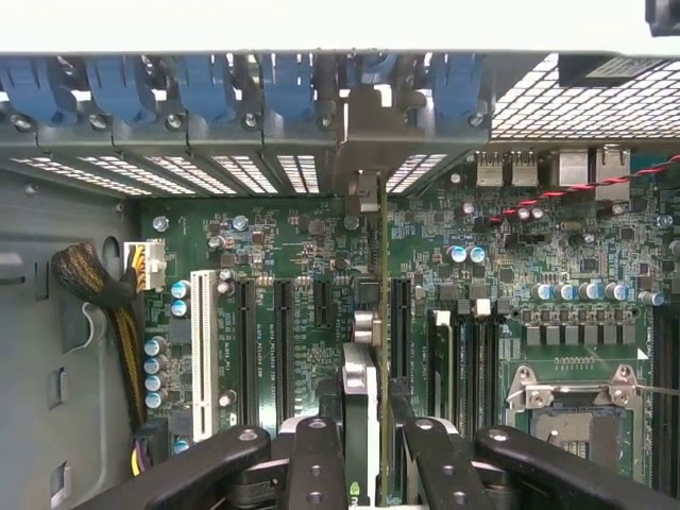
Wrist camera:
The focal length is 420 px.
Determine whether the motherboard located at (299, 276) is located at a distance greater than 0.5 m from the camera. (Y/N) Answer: N
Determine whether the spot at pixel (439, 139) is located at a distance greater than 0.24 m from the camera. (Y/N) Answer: N
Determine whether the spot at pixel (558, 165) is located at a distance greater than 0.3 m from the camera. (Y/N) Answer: N
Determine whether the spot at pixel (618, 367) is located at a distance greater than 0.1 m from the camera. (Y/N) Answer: Y
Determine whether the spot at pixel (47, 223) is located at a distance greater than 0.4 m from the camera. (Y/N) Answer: N
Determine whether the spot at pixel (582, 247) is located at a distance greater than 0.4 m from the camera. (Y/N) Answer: N
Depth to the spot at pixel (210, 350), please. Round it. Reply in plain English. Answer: Relative to the camera, the spot at pixel (210, 350) sits at a depth of 0.21 m.
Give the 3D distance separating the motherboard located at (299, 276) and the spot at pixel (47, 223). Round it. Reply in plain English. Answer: The vector from the motherboard located at (299, 276) to the spot at pixel (47, 223) has a length of 0.11 m.
